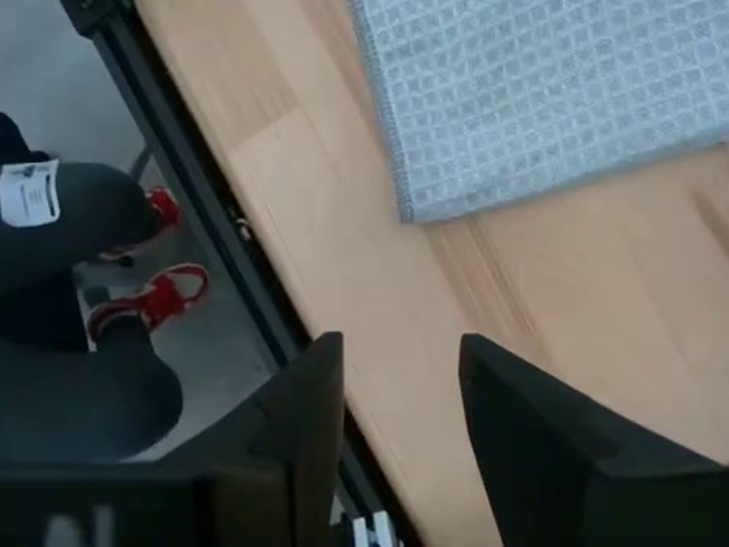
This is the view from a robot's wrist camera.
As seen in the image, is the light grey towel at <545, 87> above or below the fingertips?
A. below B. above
B
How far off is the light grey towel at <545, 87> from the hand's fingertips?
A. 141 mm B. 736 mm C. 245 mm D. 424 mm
A
